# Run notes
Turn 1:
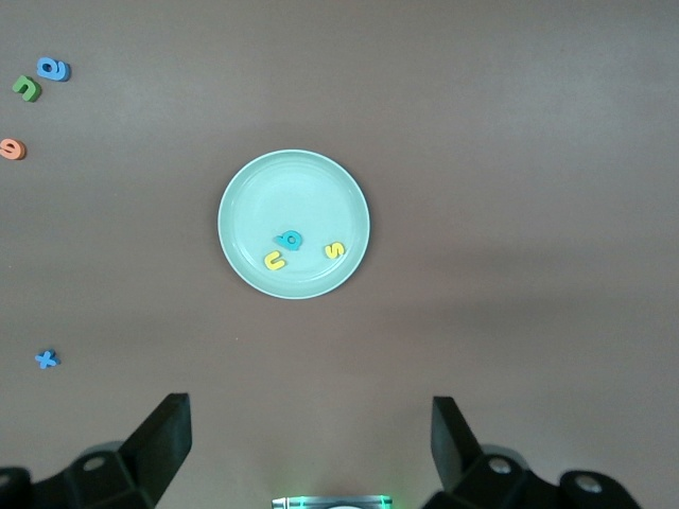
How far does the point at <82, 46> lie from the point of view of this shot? 505mm
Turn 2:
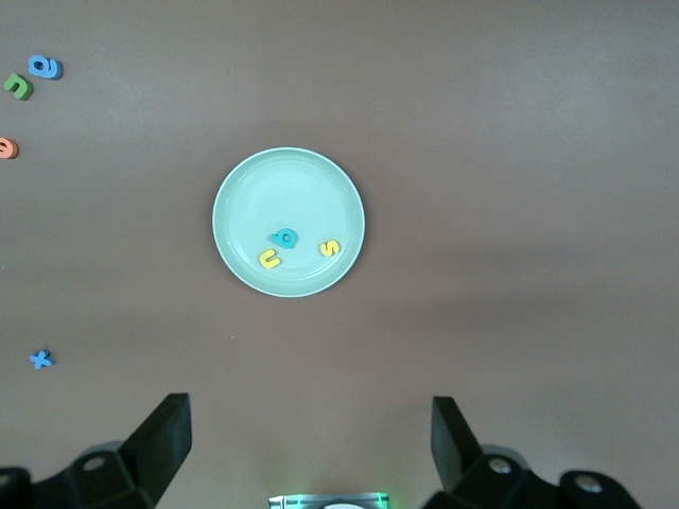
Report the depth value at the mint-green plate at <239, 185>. 536mm
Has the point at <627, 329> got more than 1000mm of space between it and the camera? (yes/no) no
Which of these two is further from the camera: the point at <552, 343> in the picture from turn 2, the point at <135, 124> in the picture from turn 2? the point at <552, 343> in the picture from turn 2
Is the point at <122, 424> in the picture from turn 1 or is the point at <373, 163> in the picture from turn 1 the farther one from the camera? the point at <122, 424> in the picture from turn 1
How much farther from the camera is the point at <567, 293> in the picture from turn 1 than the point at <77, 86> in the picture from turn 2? 85mm
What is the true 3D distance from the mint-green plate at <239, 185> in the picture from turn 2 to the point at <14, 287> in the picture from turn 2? 356mm
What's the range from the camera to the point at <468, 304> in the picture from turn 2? 600mm
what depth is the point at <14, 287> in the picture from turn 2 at 572mm
